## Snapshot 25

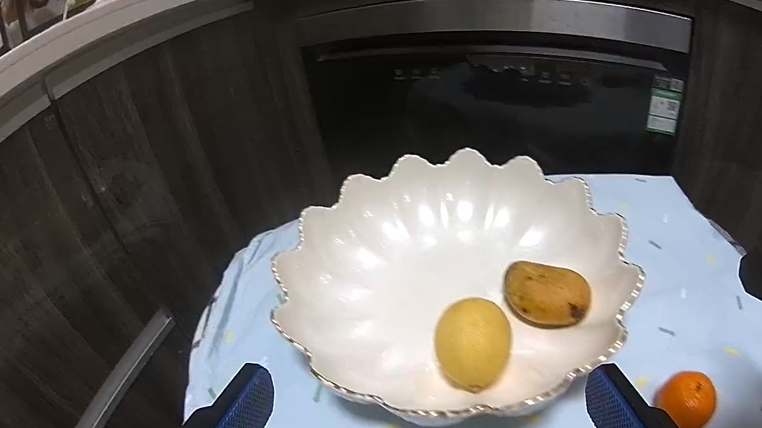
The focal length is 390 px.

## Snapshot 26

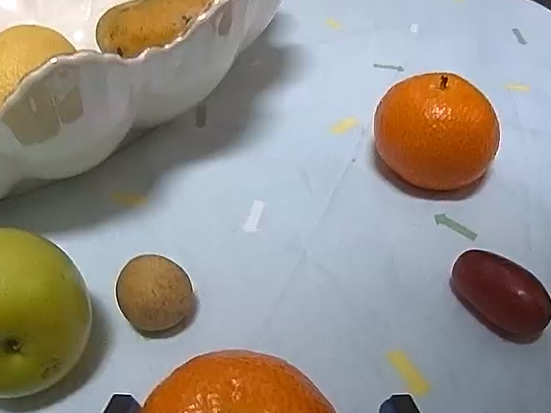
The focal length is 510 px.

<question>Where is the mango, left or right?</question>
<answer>left</answer>
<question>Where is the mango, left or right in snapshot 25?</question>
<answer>right</answer>
